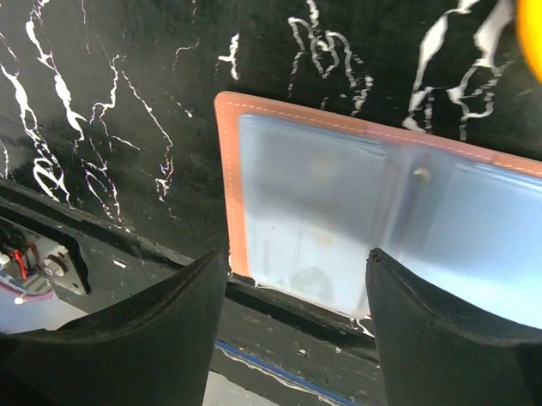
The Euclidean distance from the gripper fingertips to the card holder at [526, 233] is 83 millimeters.
